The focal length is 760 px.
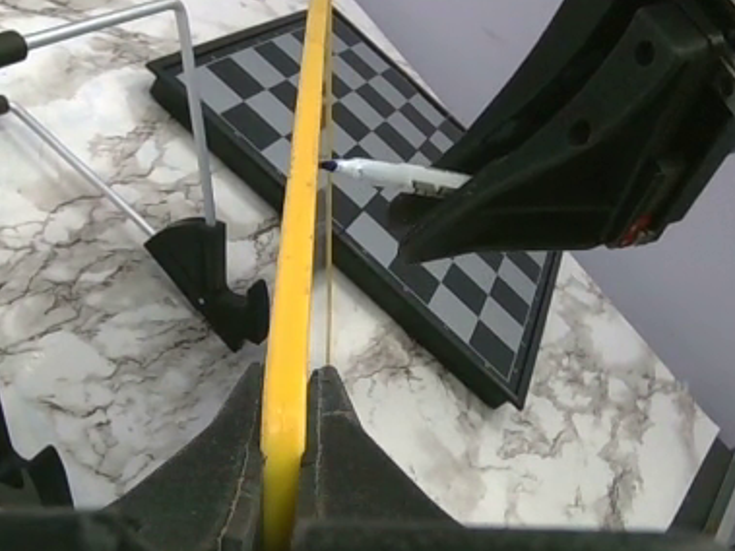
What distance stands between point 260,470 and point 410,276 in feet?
1.330

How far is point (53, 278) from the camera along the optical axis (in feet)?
1.105

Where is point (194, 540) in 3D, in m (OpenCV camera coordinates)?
(-0.016, 0.025, 0.069)

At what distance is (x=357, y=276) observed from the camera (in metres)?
0.483

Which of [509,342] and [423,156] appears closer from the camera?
[509,342]

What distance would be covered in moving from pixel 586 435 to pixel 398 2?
554 mm

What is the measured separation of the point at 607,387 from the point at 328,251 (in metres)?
0.292

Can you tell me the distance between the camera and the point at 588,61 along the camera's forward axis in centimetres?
25.6

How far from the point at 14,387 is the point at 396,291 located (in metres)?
0.246

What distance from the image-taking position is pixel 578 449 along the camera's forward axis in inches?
21.09

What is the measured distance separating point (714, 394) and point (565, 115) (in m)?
0.609

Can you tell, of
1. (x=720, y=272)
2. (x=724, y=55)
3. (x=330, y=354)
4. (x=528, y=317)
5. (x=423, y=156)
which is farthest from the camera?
(x=720, y=272)

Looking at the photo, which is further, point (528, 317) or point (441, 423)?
point (528, 317)

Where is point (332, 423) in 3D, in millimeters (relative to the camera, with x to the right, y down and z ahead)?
(-5, 22, 113)

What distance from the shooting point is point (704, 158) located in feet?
0.832

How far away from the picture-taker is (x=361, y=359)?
444 mm

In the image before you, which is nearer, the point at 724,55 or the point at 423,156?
the point at 724,55

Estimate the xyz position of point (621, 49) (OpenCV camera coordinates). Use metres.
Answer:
(0.077, -0.069, 0.236)

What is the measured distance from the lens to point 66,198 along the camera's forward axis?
373 mm

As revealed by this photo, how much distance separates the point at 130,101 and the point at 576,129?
0.303 m

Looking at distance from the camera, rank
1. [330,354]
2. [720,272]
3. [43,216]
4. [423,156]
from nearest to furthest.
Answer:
[43,216] → [330,354] → [423,156] → [720,272]

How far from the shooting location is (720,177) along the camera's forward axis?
0.731m

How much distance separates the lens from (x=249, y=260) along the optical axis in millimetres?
437
